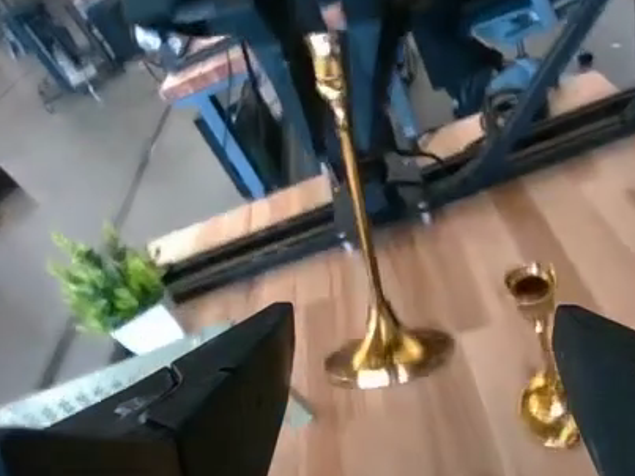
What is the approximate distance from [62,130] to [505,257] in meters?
4.846

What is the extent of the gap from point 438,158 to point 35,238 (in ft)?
10.831

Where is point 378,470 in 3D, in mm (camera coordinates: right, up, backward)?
(53, -198, -425)

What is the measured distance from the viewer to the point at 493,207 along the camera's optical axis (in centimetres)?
59.7

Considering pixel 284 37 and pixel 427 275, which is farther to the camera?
pixel 427 275

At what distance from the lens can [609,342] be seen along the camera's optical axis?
7.9 centimetres

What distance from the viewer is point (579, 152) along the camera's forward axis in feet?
1.977

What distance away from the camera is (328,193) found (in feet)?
2.456

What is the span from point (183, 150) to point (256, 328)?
346.7 centimetres

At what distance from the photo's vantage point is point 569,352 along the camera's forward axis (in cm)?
9.4

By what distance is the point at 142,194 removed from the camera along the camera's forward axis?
10.300 feet

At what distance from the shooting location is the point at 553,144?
2.009 ft

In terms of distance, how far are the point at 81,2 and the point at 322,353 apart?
15.975ft

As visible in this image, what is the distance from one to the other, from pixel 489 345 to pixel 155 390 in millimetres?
443

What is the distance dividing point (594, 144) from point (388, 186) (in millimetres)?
262

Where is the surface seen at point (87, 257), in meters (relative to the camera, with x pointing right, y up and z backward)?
(-0.248, -0.022, -0.589)

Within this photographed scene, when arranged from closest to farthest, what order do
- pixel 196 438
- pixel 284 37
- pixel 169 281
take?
pixel 196 438 < pixel 284 37 < pixel 169 281

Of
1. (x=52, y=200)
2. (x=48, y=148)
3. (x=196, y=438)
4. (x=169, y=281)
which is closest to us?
(x=196, y=438)

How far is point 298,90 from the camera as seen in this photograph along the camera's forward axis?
0.795 ft

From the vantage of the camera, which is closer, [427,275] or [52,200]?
[427,275]

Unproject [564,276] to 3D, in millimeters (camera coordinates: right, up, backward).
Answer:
(247, -38, -483)

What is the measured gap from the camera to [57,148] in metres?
4.397
